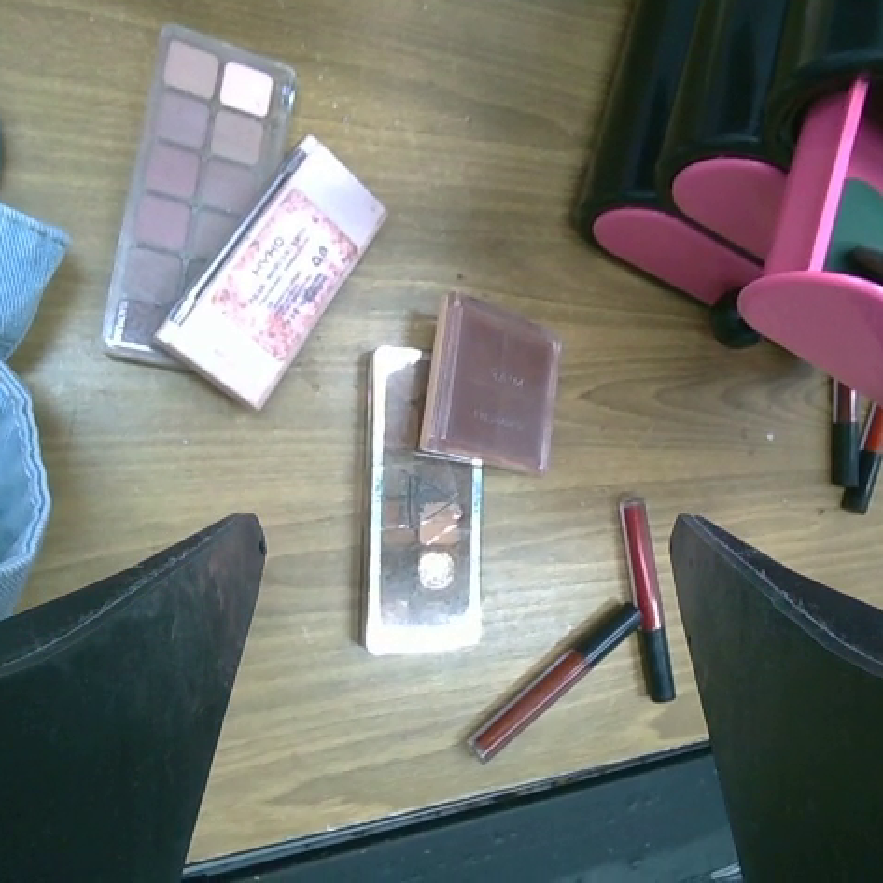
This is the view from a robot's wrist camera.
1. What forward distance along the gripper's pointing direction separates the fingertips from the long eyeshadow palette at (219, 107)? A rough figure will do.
21 cm.
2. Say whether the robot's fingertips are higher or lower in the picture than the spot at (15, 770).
Higher.
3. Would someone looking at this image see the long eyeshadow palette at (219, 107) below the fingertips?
No.
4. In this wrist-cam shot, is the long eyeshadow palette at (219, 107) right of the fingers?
No.
